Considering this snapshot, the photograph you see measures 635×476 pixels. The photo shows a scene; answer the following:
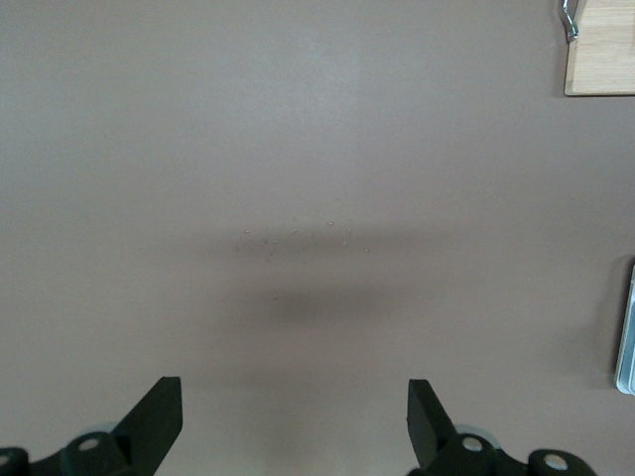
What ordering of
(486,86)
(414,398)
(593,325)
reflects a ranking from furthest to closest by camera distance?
(593,325) → (486,86) → (414,398)

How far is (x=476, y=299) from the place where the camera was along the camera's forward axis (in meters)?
0.530

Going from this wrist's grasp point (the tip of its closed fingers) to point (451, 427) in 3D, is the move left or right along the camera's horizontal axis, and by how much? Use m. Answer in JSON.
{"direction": "right", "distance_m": 0.050}

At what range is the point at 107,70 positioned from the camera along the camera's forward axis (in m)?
0.453

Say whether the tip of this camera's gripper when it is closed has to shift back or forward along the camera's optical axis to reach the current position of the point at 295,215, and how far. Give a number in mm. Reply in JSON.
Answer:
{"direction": "forward", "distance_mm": 335}

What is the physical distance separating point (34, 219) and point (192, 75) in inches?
11.15

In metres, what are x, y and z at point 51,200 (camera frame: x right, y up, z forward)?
(-0.348, 0.054, 0.493)

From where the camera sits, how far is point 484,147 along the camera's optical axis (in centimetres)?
47.7

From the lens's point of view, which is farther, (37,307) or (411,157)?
(37,307)

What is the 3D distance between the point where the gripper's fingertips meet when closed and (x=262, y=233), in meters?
0.355

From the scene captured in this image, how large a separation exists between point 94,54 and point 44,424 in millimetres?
540

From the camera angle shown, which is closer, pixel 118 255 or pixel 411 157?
pixel 411 157

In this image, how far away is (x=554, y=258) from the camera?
515 mm

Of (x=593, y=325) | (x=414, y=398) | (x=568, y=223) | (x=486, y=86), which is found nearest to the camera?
(x=414, y=398)

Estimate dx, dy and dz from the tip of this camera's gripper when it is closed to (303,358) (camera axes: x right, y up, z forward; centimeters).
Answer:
(-1.5, -10.5, 38.8)

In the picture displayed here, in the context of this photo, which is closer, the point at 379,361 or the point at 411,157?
the point at 411,157

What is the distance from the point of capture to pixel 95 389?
0.565 m

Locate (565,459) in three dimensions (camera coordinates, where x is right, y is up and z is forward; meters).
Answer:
(0.060, -0.054, 0.094)

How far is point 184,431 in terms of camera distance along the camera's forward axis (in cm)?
58.2

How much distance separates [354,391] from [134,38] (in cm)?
54.4

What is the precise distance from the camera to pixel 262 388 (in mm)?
565

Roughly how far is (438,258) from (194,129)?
1.158 ft

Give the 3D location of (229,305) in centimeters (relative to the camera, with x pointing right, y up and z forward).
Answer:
(-12.6, -8.8, 53.2)

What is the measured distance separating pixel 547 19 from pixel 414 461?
629 mm

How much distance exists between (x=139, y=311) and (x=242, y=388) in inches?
7.25

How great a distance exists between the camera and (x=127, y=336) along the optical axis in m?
0.543

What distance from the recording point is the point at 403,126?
0.470m
